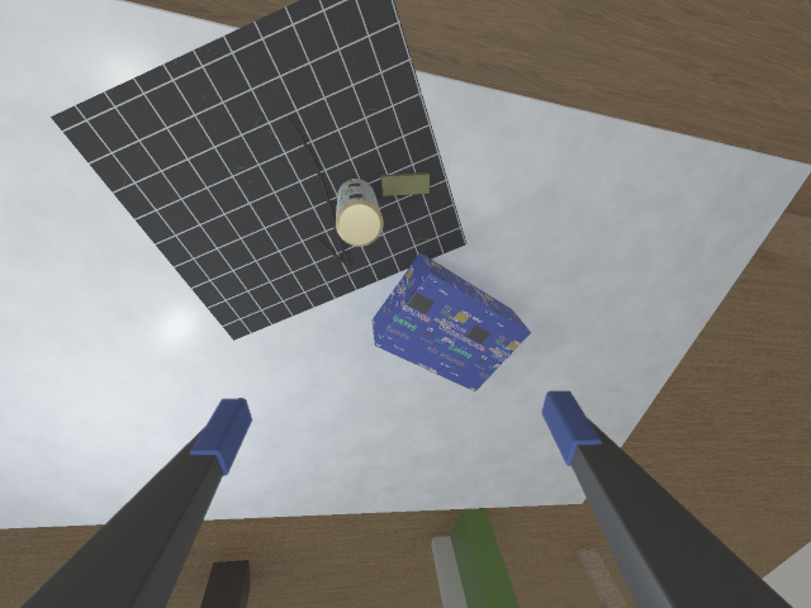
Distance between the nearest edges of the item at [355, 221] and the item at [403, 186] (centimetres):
1.0 cm
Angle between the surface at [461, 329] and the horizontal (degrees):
0 degrees
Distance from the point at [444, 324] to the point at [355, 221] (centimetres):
22.9 cm
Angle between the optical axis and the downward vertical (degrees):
31 degrees
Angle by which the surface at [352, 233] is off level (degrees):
1 degree
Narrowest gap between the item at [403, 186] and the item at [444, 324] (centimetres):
9.4 cm
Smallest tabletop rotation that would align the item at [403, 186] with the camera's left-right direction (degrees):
1 degree
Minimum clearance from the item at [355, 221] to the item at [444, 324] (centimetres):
10.4 cm
